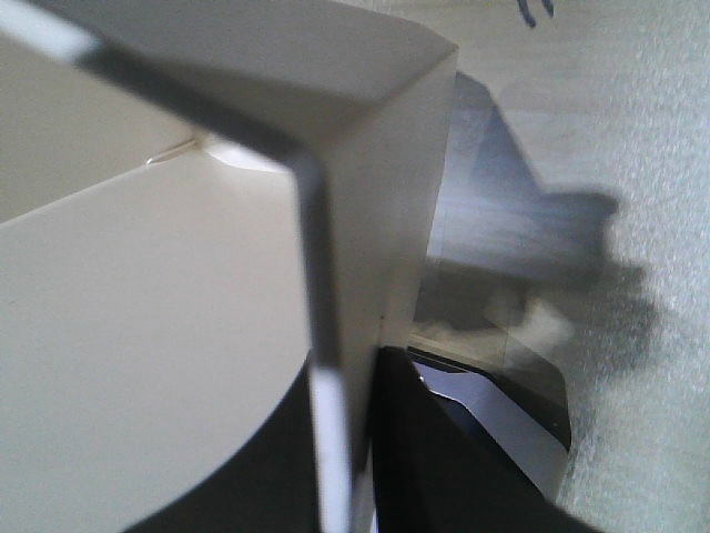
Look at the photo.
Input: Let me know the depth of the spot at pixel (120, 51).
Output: 3.4 inches
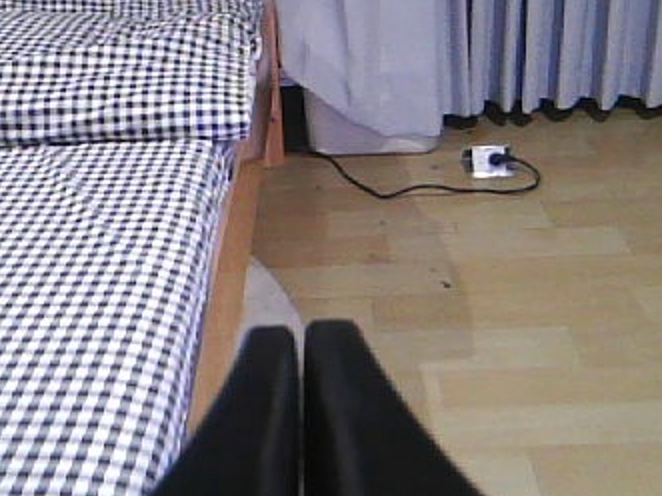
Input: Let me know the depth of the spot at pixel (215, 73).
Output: 56.6 inches
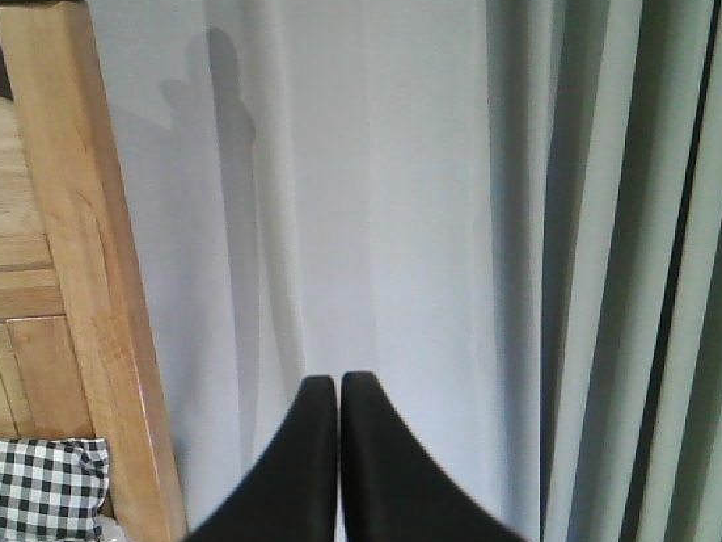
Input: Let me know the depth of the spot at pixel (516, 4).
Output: 28.6 inches
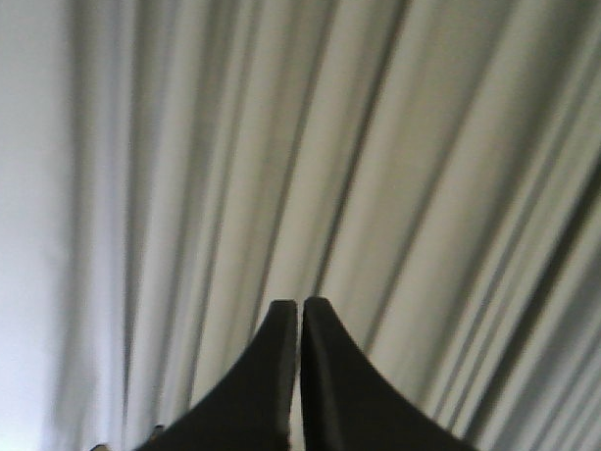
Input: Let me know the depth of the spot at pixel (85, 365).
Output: 38.5 inches
